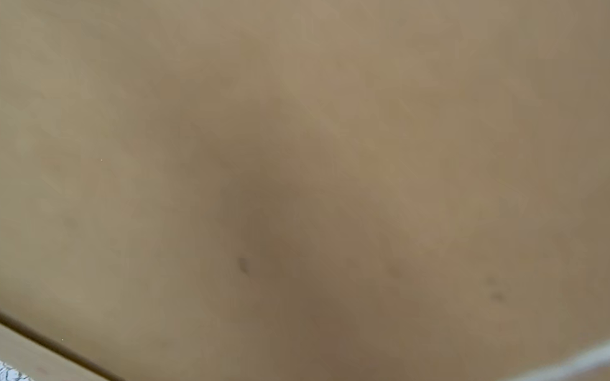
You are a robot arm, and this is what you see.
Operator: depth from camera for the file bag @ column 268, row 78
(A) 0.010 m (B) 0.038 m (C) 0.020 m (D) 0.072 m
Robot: D
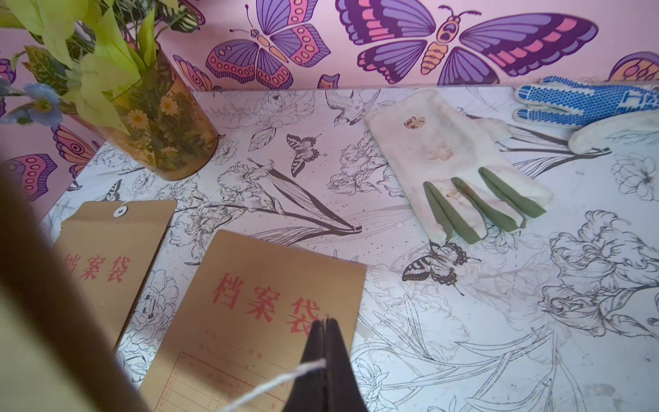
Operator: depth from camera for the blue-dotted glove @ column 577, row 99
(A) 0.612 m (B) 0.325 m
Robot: B
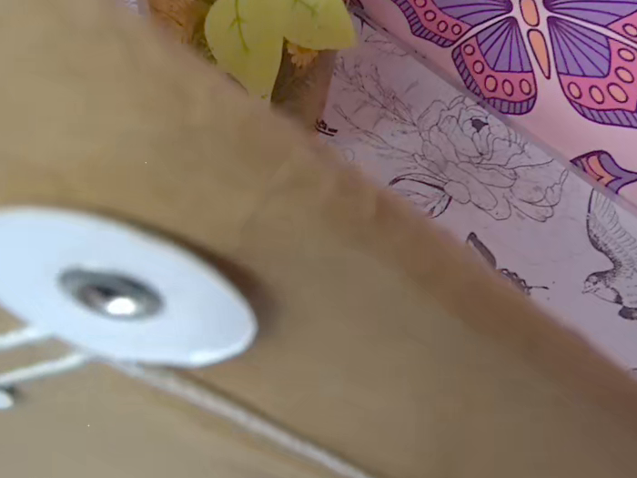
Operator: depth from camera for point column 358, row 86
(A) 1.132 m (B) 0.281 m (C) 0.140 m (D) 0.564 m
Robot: D
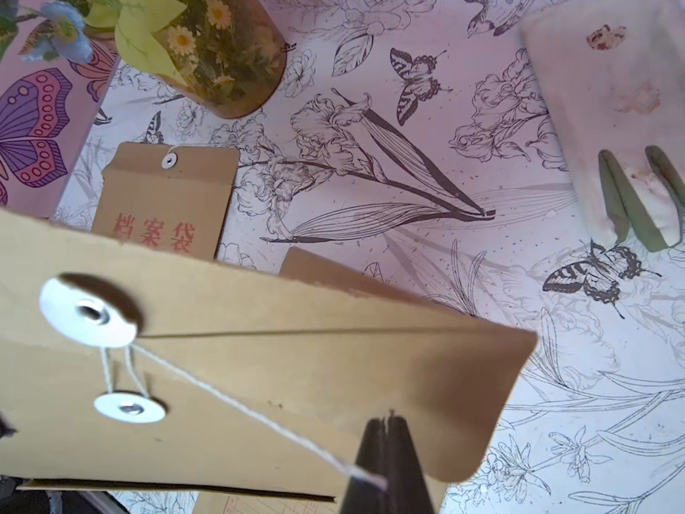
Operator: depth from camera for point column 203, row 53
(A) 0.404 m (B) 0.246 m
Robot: A
